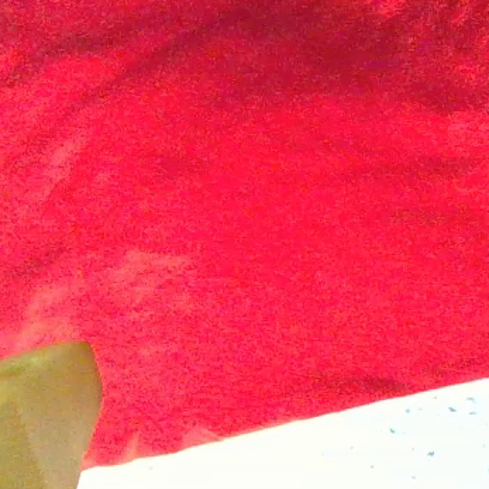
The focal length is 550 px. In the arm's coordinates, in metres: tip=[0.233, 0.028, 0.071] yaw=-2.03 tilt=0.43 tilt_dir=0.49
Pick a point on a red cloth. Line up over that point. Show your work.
Red cloth: at (262, 109)
Spot straight below the gripper: (412, 246)
Error right in the picture ≈ -0.043 m
Error up in the picture ≈ 0.037 m
Picture right, in the arm's axes = (cos(yaw), sin(yaw)) = (cos(-2.03), sin(-2.03)) = (-0.443, -0.896)
Picture up, in the arm's axes = (-sin(yaw), cos(yaw)) = (0.896, -0.443)
Move = error right × picture right + error up × picture up = -0.043 × (-0.443, -0.896) + 0.037 × (0.896, -0.443) = (0.052, 0.022) m
New position = tip + move = (0.233, 0.028) + (0.052, 0.022) = (0.285, 0.050) m
Length of the move = √(0.052² + 0.022²) = 0.056 m
Lined up already (within 0.02 m)? 0.056 ≥ 0.02, so no
